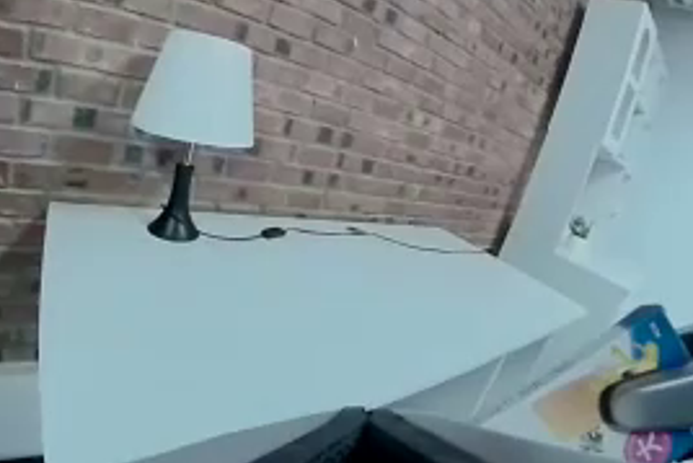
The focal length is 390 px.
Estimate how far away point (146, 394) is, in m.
0.349
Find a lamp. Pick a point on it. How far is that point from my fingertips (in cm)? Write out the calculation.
Where the fingertips would meet: pixel (389, 396), depth ≈ 11.0 cm
Lamp: pixel (197, 94), depth ≈ 58.1 cm
Ahead = object depth - fingertip depth = 58.1 - 11.0 = 47.1 cm
Right of the fingertips ≈ -27.1 cm
Down from the fingertips ≈ -24.9 cm
Straight-line distance = √(ahead² + right² + down²) = √(47.1² + (-27.1)² + (-24.9)²) = 59.8 cm
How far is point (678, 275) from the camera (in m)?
2.142
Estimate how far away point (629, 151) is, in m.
1.977
